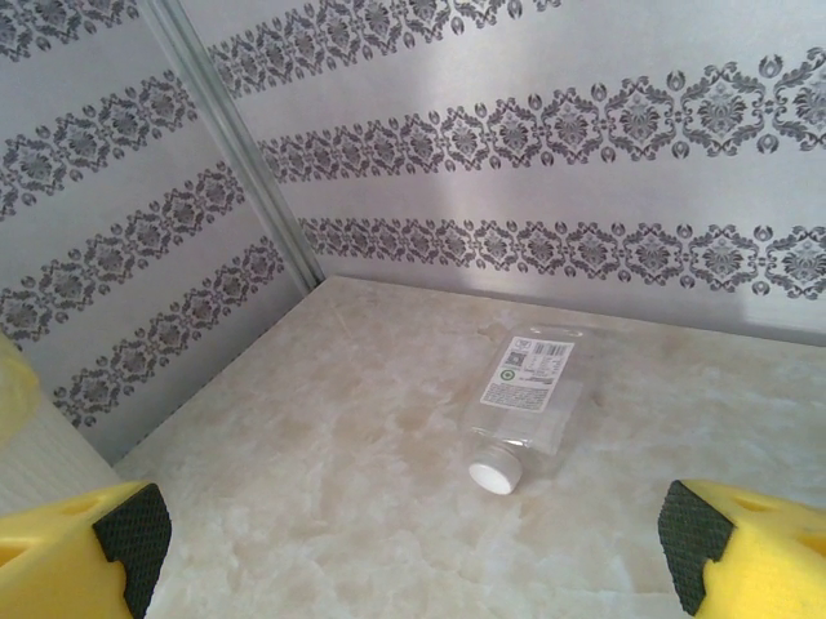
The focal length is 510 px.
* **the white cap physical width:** 3.7 centimetres
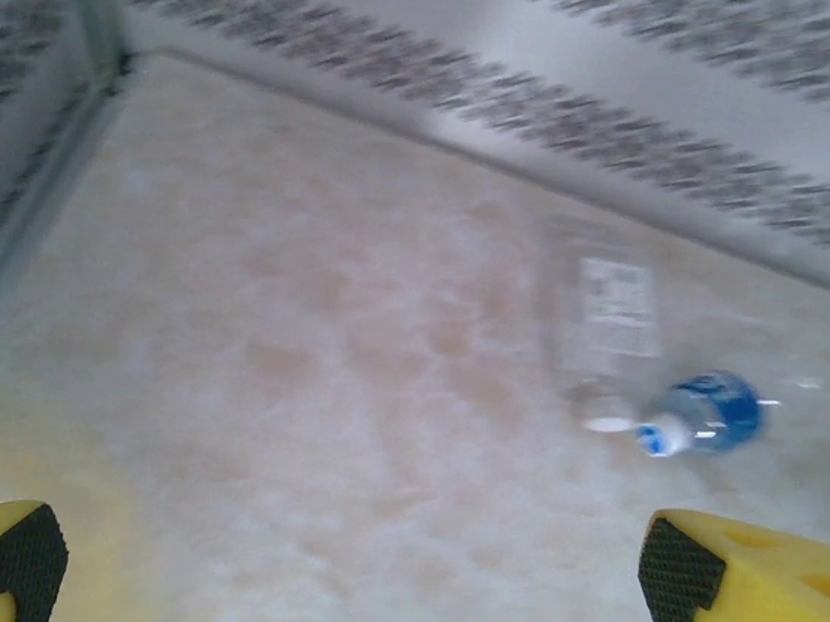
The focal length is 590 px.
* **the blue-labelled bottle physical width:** 5.8 centimetres
